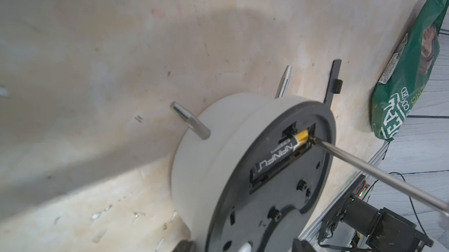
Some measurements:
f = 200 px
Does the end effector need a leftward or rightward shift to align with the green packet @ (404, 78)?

Right.

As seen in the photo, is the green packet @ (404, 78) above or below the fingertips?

Above.

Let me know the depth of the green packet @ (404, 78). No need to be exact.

Around 336mm.

